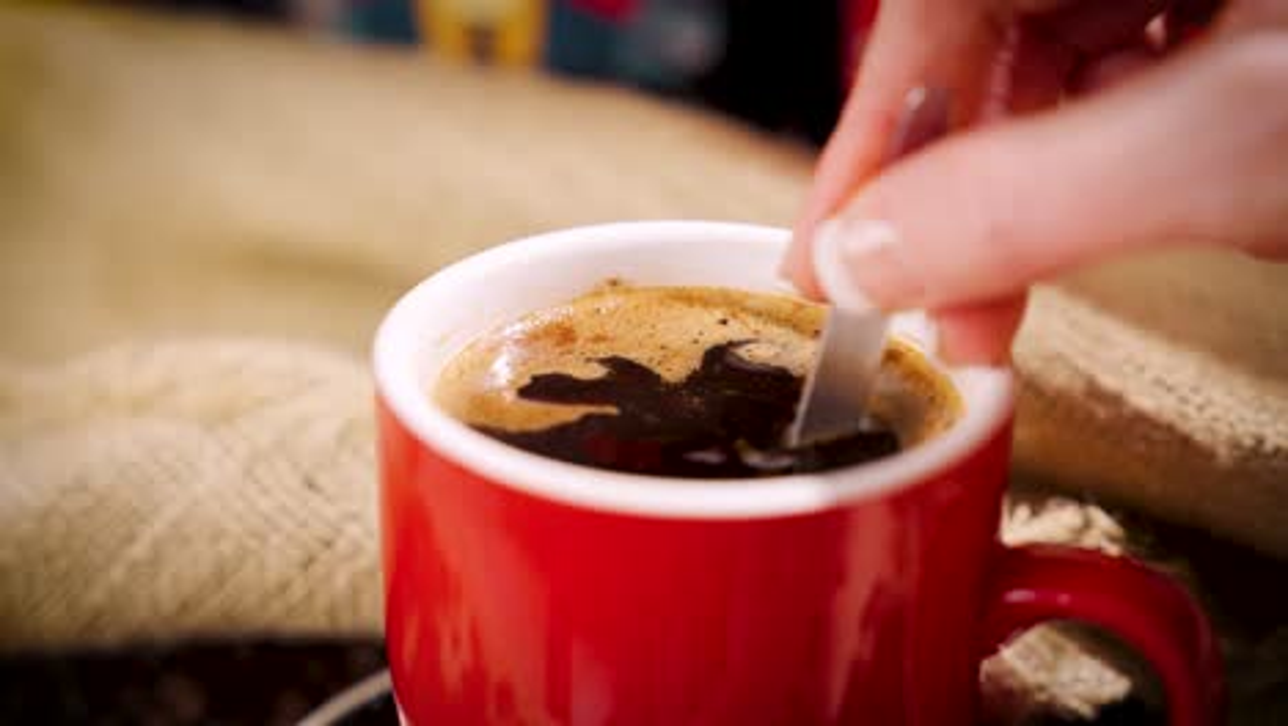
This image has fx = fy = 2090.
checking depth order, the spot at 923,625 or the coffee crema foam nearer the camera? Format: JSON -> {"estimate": "spot at 923,625"}
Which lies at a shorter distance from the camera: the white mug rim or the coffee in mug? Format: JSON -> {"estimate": "white mug rim"}
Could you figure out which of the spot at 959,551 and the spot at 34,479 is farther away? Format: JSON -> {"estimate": "spot at 34,479"}
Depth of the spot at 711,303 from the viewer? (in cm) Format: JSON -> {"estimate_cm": 30.1}
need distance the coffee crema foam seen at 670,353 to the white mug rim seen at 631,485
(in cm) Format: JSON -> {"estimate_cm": 6.4}
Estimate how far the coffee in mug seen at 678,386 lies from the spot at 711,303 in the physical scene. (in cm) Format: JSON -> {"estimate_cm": 2.1}
